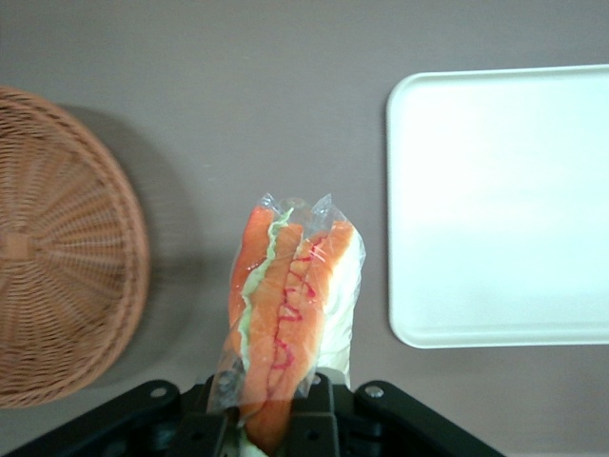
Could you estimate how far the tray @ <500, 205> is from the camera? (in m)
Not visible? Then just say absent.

0.359 m

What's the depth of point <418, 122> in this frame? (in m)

0.352 m

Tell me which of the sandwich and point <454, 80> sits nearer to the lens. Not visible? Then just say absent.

the sandwich

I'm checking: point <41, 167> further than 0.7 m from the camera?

no

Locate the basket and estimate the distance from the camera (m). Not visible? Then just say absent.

<67, 257>, 0.362 m

